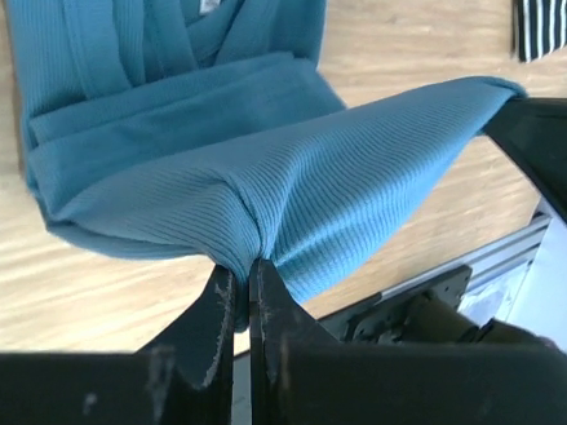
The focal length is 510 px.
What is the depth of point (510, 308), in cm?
76.8
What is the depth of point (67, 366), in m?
0.033
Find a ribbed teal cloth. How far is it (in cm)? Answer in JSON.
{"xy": [186, 132], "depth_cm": 22.6}
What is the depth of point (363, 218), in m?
0.160
